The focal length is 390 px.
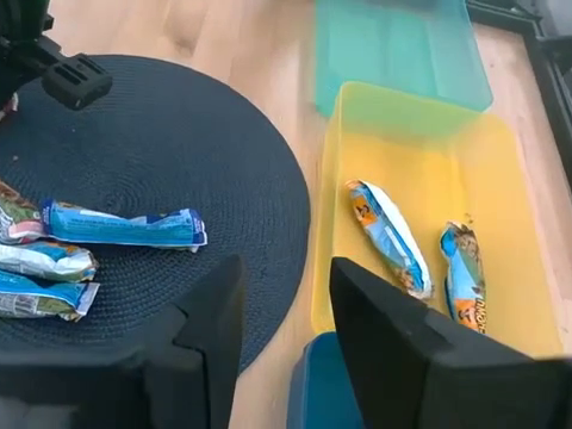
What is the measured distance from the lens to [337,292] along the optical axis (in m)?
0.095

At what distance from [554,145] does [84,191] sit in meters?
0.572

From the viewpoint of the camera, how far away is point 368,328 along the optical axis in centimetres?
7.8

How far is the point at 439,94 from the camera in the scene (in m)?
0.526

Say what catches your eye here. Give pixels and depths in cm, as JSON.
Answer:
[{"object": "mat", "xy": [142, 161], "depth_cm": 37.0}]

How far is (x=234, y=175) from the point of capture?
0.390 m

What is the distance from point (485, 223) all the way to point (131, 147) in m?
0.372

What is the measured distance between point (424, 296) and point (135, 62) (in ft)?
1.290

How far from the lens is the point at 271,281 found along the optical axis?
348mm

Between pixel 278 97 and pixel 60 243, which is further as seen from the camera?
pixel 278 97

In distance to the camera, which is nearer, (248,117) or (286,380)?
(286,380)

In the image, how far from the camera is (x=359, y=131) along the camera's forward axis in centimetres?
45.6

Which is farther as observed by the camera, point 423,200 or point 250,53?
point 250,53

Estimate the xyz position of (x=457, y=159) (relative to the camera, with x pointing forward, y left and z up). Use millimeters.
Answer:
(472, -198, 65)

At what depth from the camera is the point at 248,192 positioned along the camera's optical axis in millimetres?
385

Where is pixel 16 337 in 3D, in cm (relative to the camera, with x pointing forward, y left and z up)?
(27.1, 20.5, -9.4)

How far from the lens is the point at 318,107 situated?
46.5 cm
